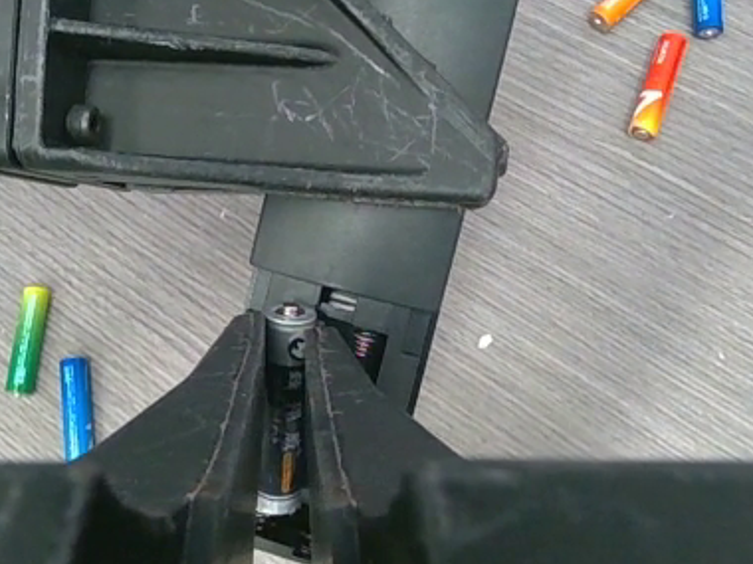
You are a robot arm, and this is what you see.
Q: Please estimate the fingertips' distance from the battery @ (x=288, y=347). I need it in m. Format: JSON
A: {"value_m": 0.011}
